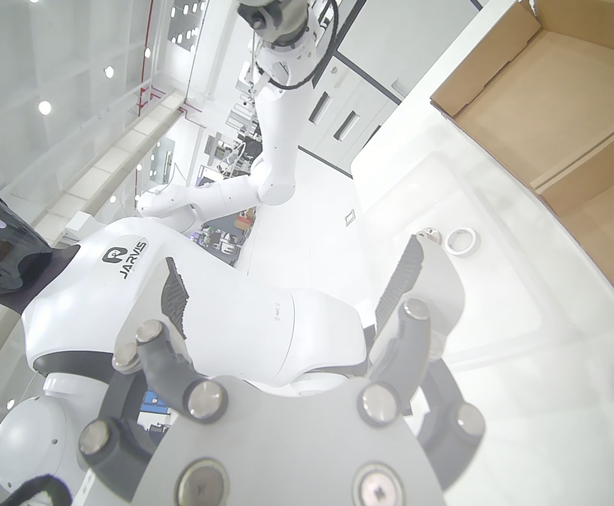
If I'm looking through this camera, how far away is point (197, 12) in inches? 172.1 inches
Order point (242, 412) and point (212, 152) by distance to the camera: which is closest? point (242, 412)
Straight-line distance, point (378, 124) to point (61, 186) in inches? 226.6 inches
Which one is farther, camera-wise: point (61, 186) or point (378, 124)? point (61, 186)
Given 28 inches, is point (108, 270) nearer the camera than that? yes
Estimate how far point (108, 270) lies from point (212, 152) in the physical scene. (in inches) 239.6 inches
